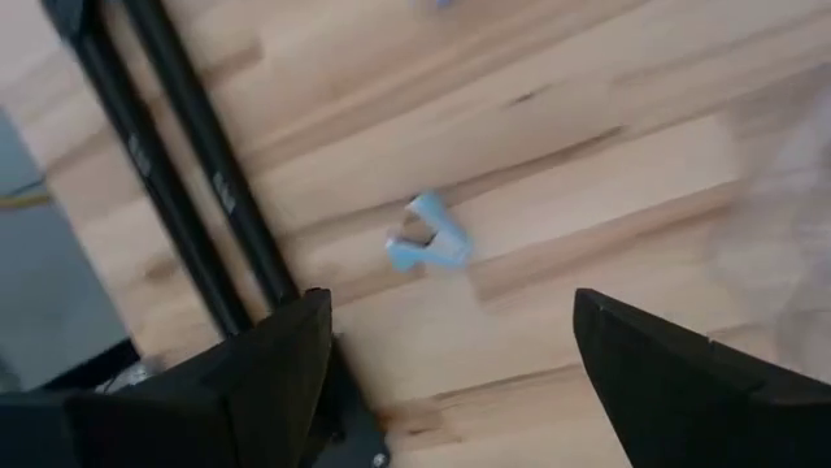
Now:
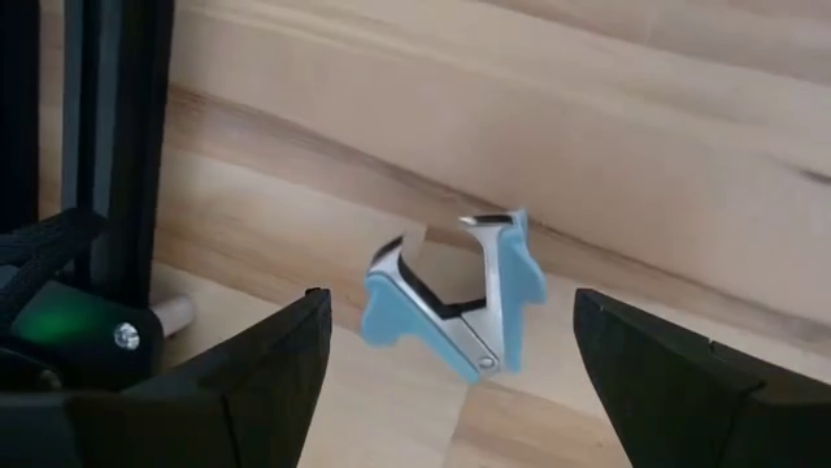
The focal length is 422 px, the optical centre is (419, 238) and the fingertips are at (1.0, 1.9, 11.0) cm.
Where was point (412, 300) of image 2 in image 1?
[407, 247]
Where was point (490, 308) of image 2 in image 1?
[439, 232]
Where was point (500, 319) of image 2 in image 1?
[447, 232]
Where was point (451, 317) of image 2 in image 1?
[426, 244]
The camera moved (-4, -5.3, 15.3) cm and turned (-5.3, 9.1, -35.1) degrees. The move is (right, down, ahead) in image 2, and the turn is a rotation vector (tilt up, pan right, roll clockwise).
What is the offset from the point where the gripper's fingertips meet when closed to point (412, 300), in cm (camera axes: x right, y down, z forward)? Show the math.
Match in image 1: (407, 247)
Lens distortion: small
With the camera's turn undone = (407, 247) rotated by (5.3, -9.1, 35.1) degrees = (352, 181)
Disparity in y = 181 − 300 = -119 px
Pixels from centre = 181 − 238 = -57 px
Depth = (focal length × move down − pixels from centre × move ahead) ÷ disparity = (422 × (-5.3) − (-57) × 15.3) ÷ (-119) = (-2236.6 − (-872.1)) ÷ (-119) = -1364.5 ÷ (-119) = 11.5 cm
Right of the camera = (x − centre x) × depth ÷ focal length = (412 − 419) × 11.5 ÷ 422 = -0.2 cm
Down from the camera = (y − centre y) × depth ÷ focal length = (300 − 238) × 11.5 ÷ 422 = 1.7 cm
From the fingertips = (right, down, depth) − fingertips = (-0.2, 1.7, 11.5) − (1.0, 1.9, 11.0) = (-1.2, -0.2, 0.5) cm
Between the fingers? maybe
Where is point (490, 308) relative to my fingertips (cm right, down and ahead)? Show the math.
Match in image 1: (439, 232)
Lens distortion: small
With the camera's turn undone = (439, 232) rotated by (5.3, -9.1, 35.1) degrees = (387, 188)
Disparity in y = 188 − 308 = -120 px
Pixels from centre = 188 − 238 = -50 px
Depth = (focal length × move down − pixels from centre × move ahead) ÷ disparity = (422 × (-5.3) − (-50) × 15.3) ÷ (-120) = (-2236.6 − (-765)) ÷ (-120) = -1471.6 ÷ (-120) = 12.3 cm
Right of the camera = (x − centre x) × depth ÷ focal length = (490 − 419) × 12.3 ÷ 422 = 2.1 cm
Down from the camera = (y − centre y) × depth ÷ focal length = (308 − 238) × 12.3 ÷ 422 = 2.0 cm
From the fingertips = (right, down, depth) − fingertips = (2.1, 2.0, 12.3) − (1.0, 1.9, 11.0) = (1.1, 0.1, 1.3) cm
Between the fingers? maybe
